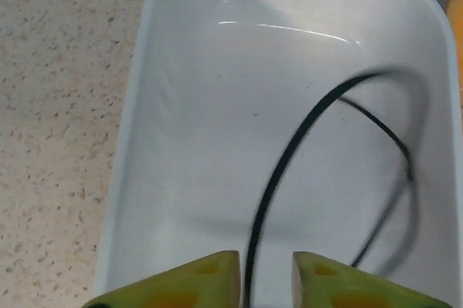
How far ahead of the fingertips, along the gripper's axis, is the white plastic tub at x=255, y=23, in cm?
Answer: 18.0 cm
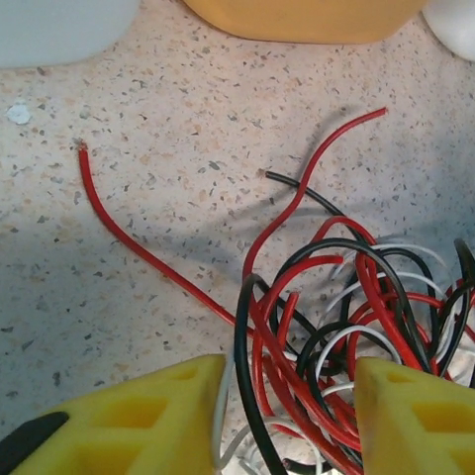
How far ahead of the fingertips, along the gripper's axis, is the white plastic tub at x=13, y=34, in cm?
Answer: 6.1 cm
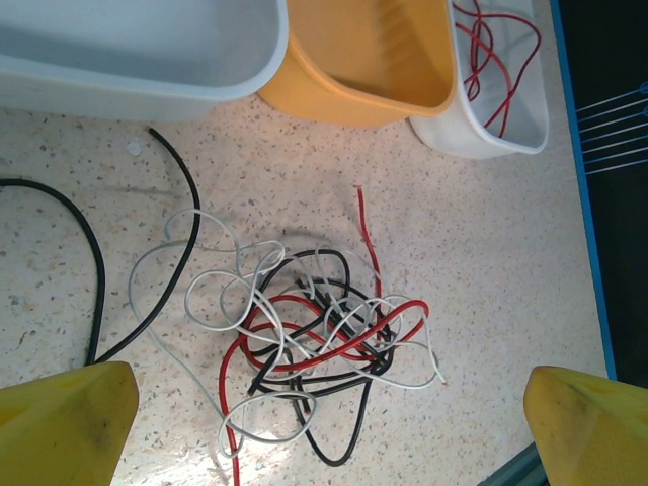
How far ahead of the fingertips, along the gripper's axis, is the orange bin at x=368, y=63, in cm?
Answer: 29.2 cm
